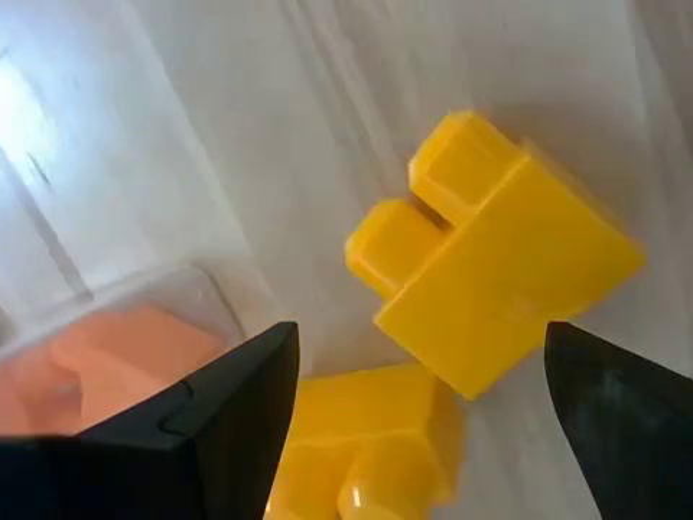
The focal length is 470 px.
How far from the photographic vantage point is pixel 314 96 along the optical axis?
146 mm

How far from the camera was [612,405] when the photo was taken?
7.6 centimetres

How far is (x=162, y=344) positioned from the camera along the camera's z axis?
0.181 m

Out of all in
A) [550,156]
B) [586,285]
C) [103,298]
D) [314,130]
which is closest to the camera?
[586,285]

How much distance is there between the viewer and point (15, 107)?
187 millimetres

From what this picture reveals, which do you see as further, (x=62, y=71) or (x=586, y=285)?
(x=62, y=71)

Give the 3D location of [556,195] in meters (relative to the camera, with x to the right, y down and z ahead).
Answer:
(0.047, -0.014, 0.101)

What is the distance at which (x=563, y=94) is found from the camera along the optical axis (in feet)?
0.400

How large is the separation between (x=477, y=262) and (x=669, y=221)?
62 mm

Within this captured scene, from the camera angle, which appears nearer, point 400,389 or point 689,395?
point 689,395

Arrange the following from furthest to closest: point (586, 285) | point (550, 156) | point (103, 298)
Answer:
point (103, 298) → point (550, 156) → point (586, 285)

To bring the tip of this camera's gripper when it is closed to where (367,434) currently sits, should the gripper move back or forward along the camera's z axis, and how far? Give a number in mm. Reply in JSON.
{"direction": "forward", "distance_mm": 38}

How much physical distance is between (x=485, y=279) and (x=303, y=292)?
0.082 m

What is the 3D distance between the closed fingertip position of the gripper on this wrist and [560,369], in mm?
30

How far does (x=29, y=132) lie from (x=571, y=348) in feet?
0.673

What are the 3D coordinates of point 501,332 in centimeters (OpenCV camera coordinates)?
(4.0, 1.9, 11.7)

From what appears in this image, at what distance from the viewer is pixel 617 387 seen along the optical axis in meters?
0.075

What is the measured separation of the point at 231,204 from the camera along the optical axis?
0.564 feet

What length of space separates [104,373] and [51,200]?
79 millimetres

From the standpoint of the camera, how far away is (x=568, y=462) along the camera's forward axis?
0.554ft

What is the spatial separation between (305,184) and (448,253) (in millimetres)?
64

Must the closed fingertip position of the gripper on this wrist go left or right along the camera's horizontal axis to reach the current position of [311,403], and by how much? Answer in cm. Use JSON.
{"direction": "left", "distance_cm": 3.2}

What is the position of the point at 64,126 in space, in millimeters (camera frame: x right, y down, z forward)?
(-105, -50, 183)

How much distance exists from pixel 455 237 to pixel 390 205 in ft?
0.076

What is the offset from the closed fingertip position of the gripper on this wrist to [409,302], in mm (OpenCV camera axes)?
(-3, -9, 13)

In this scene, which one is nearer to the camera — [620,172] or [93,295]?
[620,172]

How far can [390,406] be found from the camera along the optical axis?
0.511 feet
